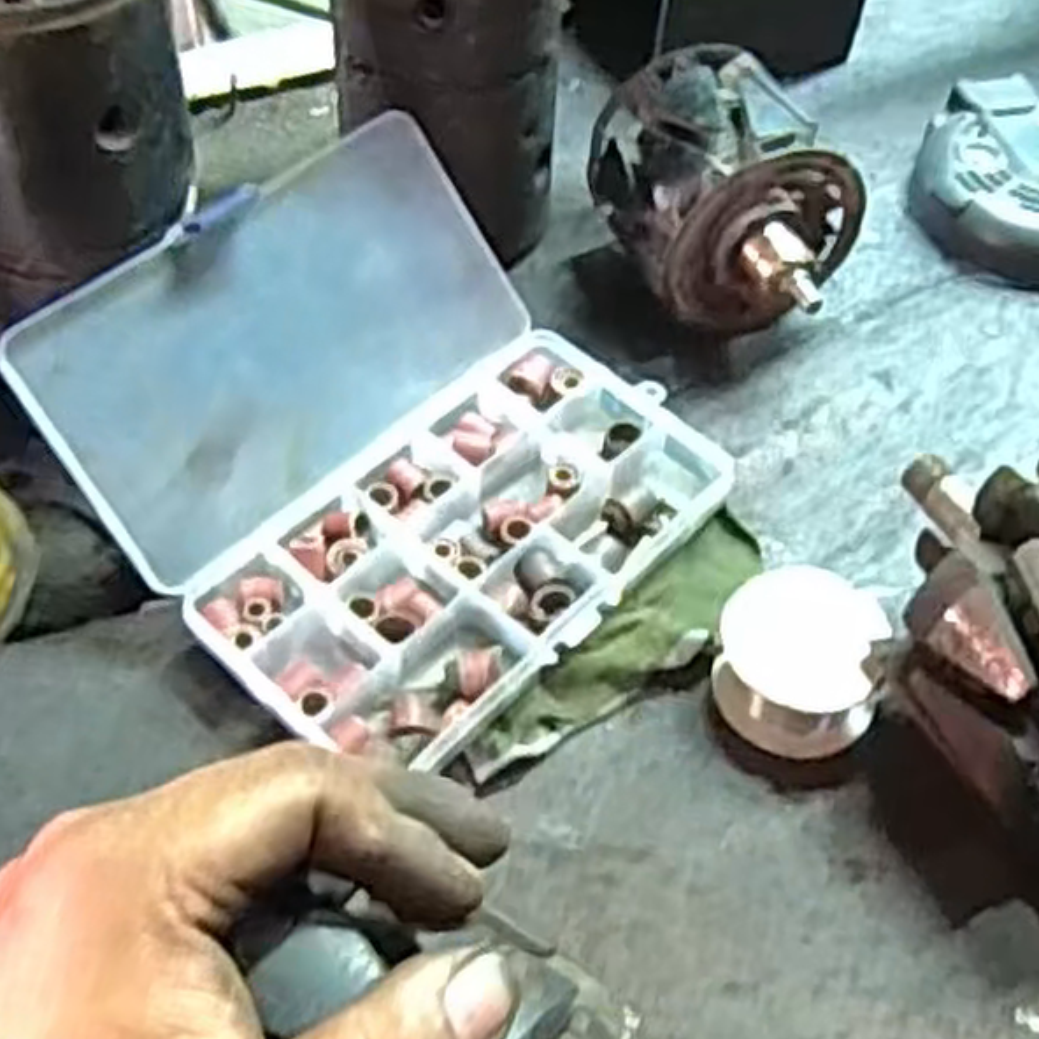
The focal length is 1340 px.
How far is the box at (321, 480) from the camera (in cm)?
44.9
